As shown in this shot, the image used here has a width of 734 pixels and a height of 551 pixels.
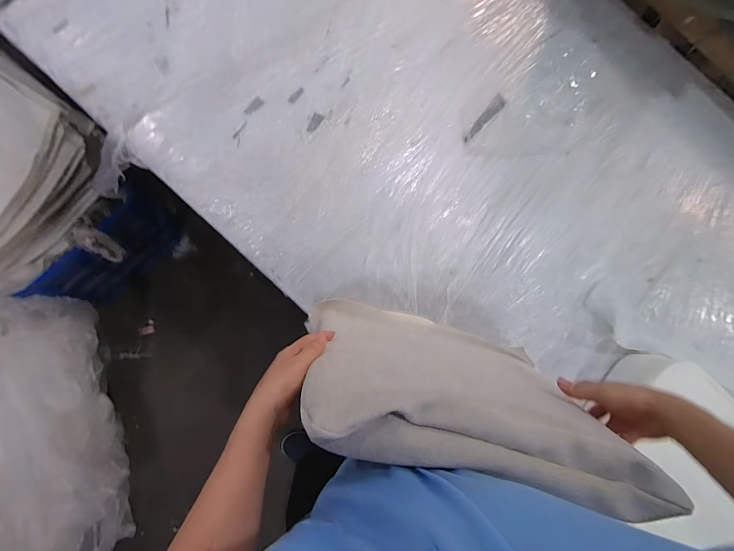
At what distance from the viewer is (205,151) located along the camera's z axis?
2.625ft

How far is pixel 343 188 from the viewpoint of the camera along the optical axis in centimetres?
82.7

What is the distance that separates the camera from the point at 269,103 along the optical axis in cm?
83.3

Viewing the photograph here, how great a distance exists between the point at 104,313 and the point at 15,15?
0.839 metres

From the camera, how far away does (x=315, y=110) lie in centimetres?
84.2

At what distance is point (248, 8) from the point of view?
84.1 centimetres

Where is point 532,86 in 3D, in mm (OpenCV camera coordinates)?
(418, -478, 908)

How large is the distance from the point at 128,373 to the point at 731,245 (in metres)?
1.855

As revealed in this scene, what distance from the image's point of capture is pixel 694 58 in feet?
3.254

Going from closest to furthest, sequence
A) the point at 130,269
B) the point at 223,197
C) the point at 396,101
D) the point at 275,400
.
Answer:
the point at 275,400 → the point at 223,197 → the point at 396,101 → the point at 130,269

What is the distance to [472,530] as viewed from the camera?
0.853 feet

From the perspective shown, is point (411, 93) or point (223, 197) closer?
point (223, 197)

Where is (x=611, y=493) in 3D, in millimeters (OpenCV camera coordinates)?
(260, 232, 382)

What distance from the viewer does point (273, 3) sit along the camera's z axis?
85.5cm

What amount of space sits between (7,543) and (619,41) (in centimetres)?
201.8

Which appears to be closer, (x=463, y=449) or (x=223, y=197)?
(x=463, y=449)

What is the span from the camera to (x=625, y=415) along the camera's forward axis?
51.2cm

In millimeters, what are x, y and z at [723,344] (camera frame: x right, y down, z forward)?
(843, 164, 849)

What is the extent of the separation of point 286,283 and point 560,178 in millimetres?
708

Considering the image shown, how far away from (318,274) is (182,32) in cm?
64.0

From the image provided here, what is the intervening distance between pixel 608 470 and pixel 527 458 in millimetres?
96

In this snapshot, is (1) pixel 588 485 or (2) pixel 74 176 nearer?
(1) pixel 588 485

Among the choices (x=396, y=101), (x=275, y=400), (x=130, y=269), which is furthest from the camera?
(x=130, y=269)
